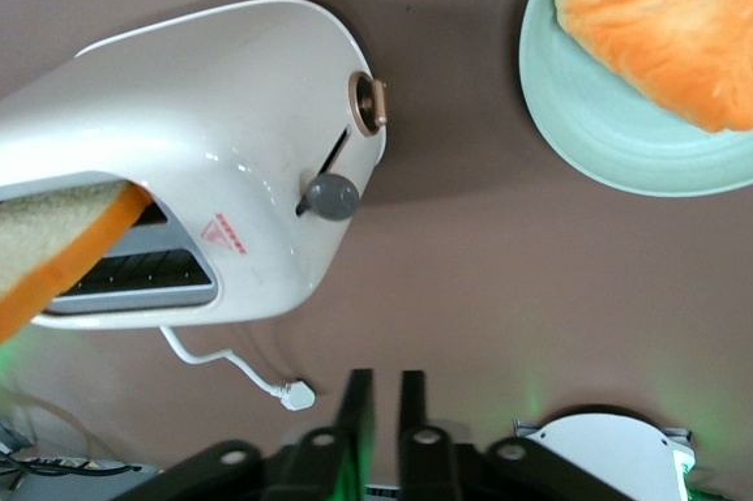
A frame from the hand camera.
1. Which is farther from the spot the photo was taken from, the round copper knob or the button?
That's the round copper knob.
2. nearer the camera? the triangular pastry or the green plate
The triangular pastry, I think.
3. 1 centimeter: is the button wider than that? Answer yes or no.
Yes.
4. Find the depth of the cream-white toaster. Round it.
Depth: 20 centimeters.
